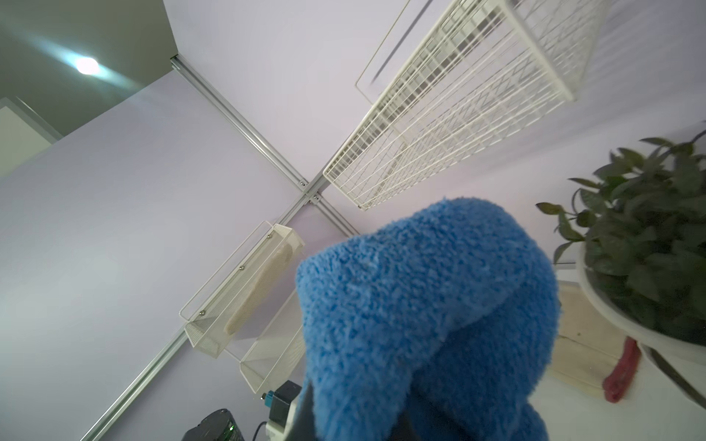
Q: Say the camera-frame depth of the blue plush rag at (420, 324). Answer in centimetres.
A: About 5.9 cm from the camera.
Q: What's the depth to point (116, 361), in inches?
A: Roughly 23.2 in from the viewpoint.
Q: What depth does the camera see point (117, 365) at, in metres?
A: Estimated at 0.589 m.
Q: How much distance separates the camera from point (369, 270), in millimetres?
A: Its depth is about 64 mm.
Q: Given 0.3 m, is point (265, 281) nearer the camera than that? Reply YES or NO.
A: NO
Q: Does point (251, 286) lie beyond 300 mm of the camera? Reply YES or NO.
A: YES
